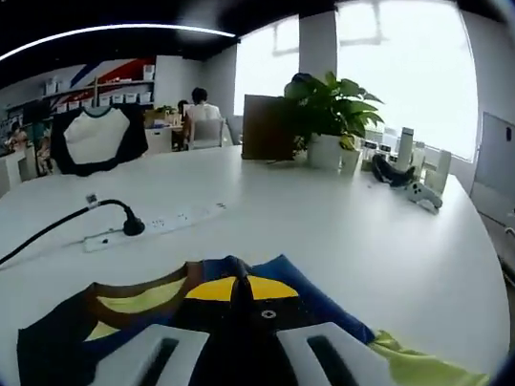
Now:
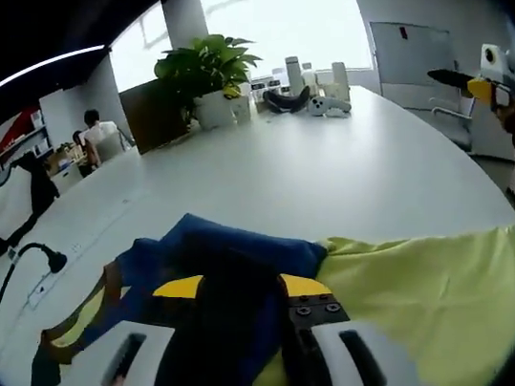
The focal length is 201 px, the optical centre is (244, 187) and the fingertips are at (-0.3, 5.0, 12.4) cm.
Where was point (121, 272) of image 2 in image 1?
[204, 276]
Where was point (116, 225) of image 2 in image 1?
[206, 224]
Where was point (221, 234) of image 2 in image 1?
[303, 285]
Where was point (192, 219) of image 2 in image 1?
[285, 263]
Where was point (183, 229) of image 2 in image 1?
[276, 270]
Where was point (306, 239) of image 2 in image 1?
[365, 323]
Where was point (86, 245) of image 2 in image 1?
[170, 227]
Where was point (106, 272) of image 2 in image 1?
[187, 269]
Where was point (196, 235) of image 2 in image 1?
[287, 281]
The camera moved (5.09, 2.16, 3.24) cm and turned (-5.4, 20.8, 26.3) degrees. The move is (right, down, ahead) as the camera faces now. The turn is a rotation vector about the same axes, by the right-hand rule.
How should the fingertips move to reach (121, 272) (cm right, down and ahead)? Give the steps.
In image 1: (204, 276)
Lens distortion: too large to triangulate
Depth by eye ~ 15.8 cm
Right of the camera ~ -12.0 cm
Down from the camera ~ 8.4 cm
Offset = (right, down, depth) - fingertips = (-12.0, 8.4, 15.8) - (-0.3, 5.0, 12.4) = (-11.7, 3.4, 3.4) cm
Between the fingers? no
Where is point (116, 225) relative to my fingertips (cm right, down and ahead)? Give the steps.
In image 1: (206, 224)
Lens distortion: too large to triangulate
Depth by eye ~ 25.6 cm
Right of the camera ~ -19.4 cm
Down from the camera ~ 5.6 cm
Offset = (right, down, depth) - fingertips = (-19.4, 5.6, 25.6) - (-0.3, 5.0, 12.4) = (-19.1, 0.6, 13.2) cm
Between the fingers? no
